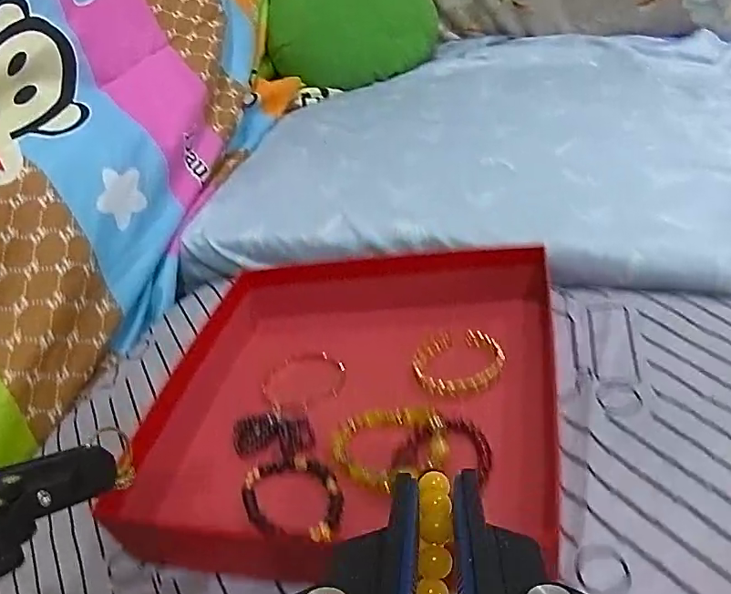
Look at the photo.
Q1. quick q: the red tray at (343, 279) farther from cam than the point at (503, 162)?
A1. Nope

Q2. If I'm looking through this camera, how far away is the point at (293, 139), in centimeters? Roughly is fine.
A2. 77 cm

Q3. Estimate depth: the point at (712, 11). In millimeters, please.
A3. 844 mm

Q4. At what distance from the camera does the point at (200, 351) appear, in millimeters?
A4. 388 mm

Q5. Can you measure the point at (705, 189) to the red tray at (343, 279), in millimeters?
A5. 332 mm

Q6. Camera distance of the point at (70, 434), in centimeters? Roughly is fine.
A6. 41 cm

